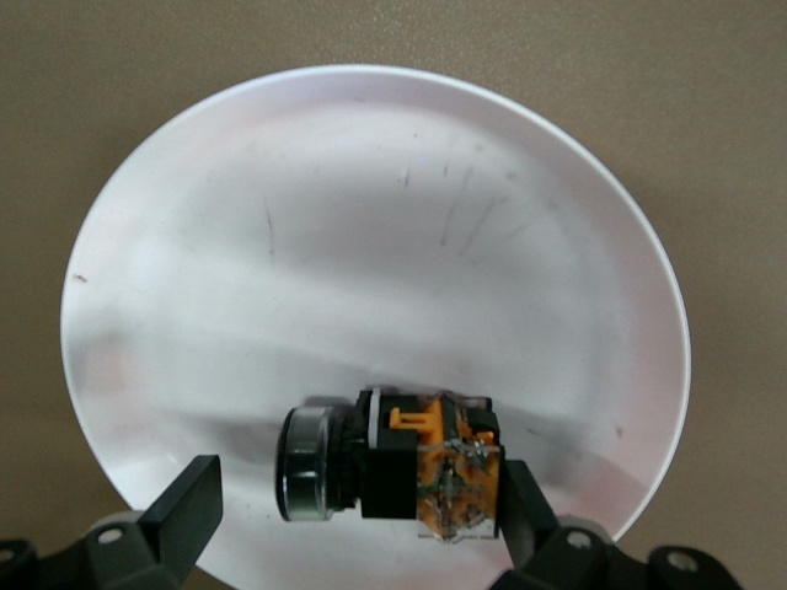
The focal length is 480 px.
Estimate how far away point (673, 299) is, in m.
0.13
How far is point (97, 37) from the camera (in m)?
0.13
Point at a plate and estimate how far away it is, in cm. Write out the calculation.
Pixel: (332, 230)
Opposite edges: (62, 325), (686, 329)
Span in the image = √((686 − 62)² + (329 − 325)²) = 624 px
Physical span ≈ 17.6 cm
Distance = focal length × physical span ÷ span in the image = 480 × 17.6 ÷ 624 = 13.5 cm
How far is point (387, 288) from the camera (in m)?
0.14
